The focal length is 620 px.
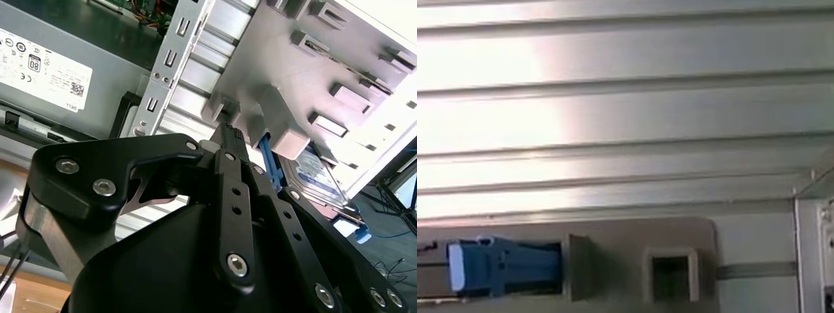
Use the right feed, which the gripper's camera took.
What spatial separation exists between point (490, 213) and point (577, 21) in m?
0.132

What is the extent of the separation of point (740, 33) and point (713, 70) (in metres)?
0.029

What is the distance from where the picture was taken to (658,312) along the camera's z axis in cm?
36.6

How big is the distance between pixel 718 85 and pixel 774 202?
0.081 m

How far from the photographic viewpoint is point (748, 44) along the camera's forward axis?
39.0 cm

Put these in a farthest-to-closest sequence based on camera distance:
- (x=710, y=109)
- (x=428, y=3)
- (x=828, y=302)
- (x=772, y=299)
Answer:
(x=428, y=3) > (x=710, y=109) > (x=772, y=299) > (x=828, y=302)

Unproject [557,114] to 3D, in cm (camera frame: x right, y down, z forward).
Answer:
(-4.1, -2.6, 40.1)

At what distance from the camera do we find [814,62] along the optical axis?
0.383m

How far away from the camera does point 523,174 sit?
398mm

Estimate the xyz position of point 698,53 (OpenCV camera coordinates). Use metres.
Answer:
(0.046, -0.064, 0.394)

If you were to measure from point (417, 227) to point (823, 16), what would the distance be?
28.6 centimetres

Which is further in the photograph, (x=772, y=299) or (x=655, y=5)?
(x=655, y=5)

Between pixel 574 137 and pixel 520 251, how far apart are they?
0.126 metres

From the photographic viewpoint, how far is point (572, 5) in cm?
41.1

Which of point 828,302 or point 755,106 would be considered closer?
point 828,302

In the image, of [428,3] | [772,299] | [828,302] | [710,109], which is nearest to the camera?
[828,302]

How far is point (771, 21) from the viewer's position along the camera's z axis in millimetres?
391

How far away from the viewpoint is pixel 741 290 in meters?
0.366

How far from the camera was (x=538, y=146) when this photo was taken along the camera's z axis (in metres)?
0.399

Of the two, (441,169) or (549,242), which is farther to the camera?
(441,169)

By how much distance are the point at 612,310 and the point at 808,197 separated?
136mm

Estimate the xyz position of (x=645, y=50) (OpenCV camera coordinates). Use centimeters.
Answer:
(1.4, -6.6, 39.9)

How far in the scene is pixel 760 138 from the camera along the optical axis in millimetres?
380
